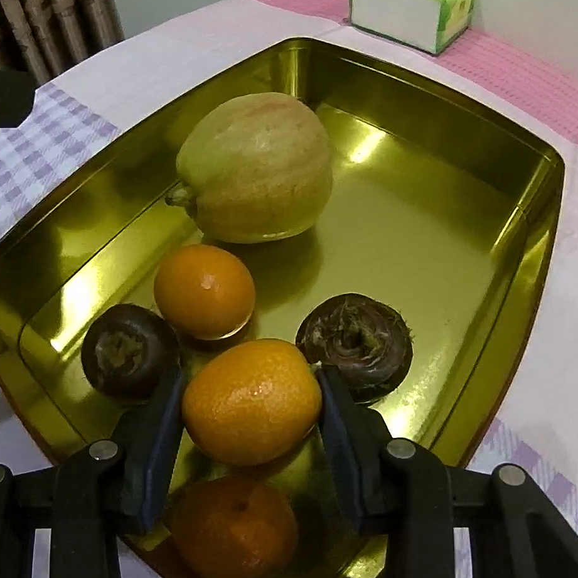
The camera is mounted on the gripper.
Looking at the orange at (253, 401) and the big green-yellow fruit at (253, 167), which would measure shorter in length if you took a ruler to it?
the orange
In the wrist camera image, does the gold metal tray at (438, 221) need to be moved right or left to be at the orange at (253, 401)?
left
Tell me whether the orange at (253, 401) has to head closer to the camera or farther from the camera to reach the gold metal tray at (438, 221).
farther
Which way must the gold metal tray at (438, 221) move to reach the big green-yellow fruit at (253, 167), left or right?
left
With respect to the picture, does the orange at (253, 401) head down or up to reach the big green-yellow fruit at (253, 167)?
up
